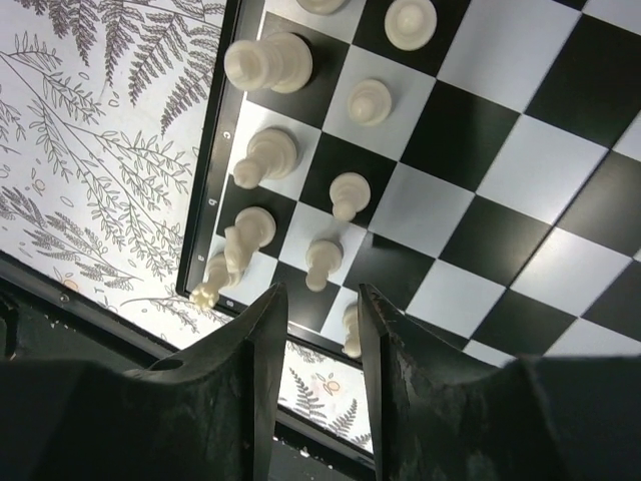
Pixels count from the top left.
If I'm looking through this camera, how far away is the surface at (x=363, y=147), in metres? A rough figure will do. 0.15
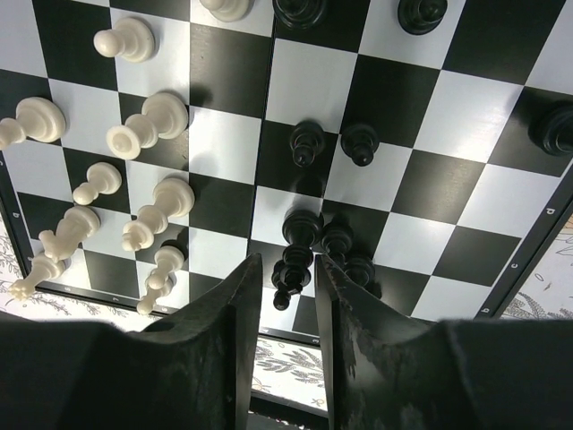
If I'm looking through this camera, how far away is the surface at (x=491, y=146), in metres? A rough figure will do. 0.14
